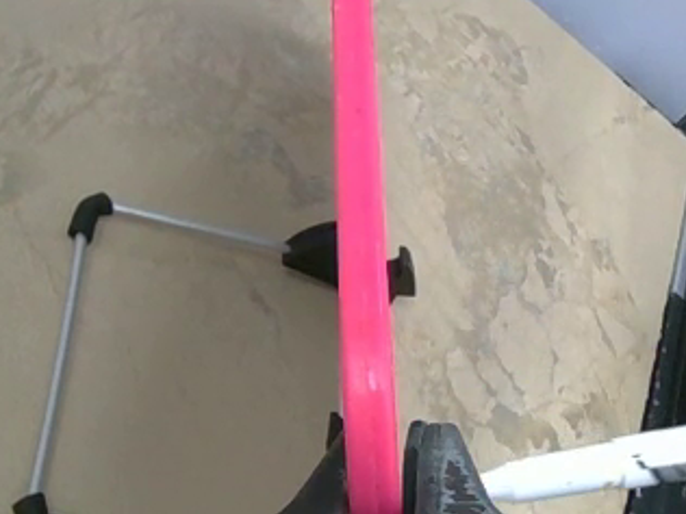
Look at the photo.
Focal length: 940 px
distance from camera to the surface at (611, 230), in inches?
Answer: Around 26 inches.
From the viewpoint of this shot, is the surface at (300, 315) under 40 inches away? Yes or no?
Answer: Yes.
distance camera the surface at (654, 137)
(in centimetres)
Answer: Around 76 centimetres.
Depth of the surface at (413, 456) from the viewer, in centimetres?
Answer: Around 12 centimetres.
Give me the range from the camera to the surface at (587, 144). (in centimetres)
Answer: Around 69 centimetres.
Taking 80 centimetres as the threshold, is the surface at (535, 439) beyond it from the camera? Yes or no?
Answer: No.
